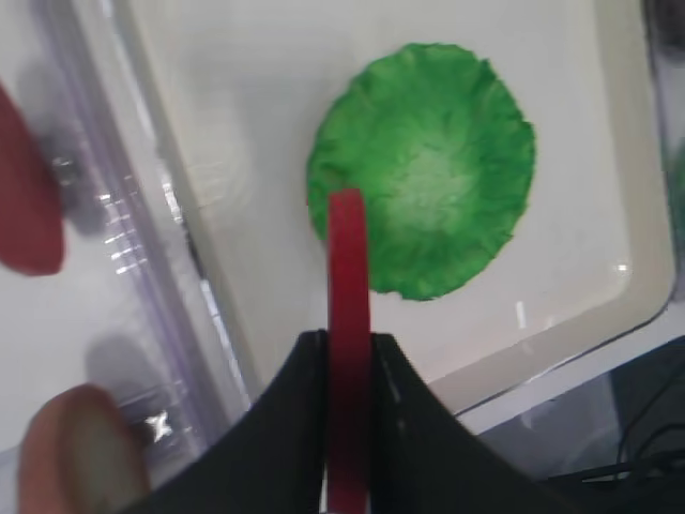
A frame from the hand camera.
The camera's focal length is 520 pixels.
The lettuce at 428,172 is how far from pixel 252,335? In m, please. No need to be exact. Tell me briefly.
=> approx 0.12 metres
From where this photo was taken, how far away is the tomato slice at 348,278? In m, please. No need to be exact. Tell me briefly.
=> Maybe 0.10 metres.
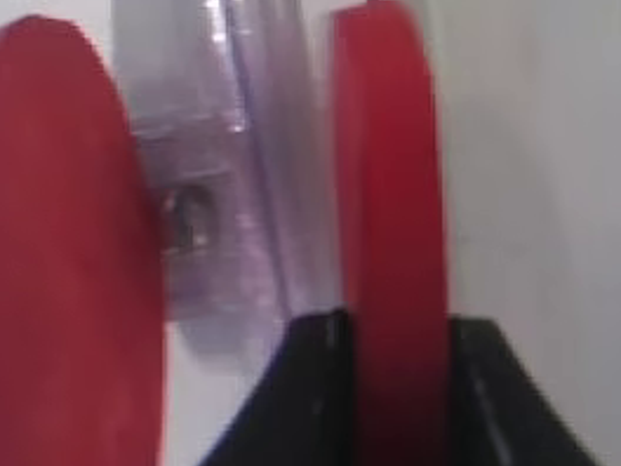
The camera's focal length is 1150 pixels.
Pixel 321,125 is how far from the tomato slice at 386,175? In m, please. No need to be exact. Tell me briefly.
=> approx 0.10 metres
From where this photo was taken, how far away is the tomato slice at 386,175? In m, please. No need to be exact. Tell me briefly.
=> Maybe 0.11 metres.
